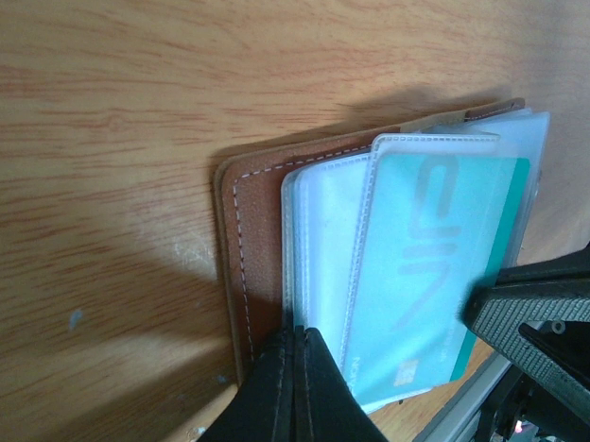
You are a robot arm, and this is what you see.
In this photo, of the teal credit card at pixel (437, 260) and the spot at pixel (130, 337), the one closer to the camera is the spot at pixel (130, 337).
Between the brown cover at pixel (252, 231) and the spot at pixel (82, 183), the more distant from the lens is the brown cover at pixel (252, 231).
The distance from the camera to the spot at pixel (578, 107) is 264 mm.
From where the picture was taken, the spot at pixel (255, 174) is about 77 mm away.
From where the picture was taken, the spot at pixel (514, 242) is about 128 mm away.
